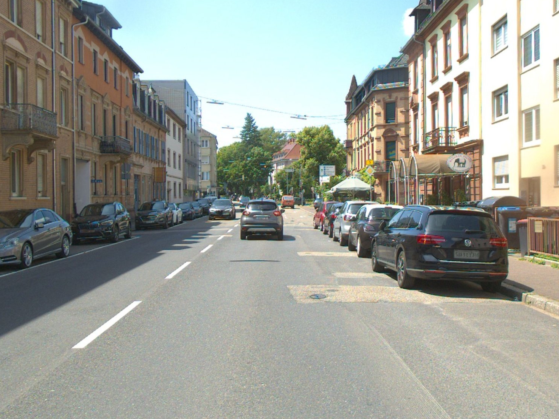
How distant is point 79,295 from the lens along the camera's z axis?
1036 centimetres

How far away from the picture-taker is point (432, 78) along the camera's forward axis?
1406 inches

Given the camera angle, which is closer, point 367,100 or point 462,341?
point 462,341

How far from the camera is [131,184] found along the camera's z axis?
45058 mm

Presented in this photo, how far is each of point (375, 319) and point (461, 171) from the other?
21.8 metres

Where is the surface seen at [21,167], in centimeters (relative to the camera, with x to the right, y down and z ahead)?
(-1052, -162, 2505)

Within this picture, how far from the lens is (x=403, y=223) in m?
10.1

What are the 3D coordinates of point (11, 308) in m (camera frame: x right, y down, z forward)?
(-4.04, 1.42, 9.29)

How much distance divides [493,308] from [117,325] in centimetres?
533

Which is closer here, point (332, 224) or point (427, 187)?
point (332, 224)

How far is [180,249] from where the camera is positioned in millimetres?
20042

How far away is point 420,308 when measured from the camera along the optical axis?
9653mm

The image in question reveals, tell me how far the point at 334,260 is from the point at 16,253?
315 inches

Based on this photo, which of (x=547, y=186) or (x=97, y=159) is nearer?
(x=547, y=186)

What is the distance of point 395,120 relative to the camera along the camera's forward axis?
180 feet

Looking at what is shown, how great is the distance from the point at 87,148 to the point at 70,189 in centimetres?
360

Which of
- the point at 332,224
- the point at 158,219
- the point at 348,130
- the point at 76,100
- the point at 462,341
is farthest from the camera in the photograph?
the point at 348,130

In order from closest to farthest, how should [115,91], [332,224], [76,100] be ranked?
[332,224]
[76,100]
[115,91]

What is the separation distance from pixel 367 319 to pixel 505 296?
12.6 feet

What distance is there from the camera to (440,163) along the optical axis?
95.7 ft

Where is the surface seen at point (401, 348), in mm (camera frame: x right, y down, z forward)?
(1300, 1409, 6507)

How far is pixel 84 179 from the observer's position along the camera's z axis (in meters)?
34.3

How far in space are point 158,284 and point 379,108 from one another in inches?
1848
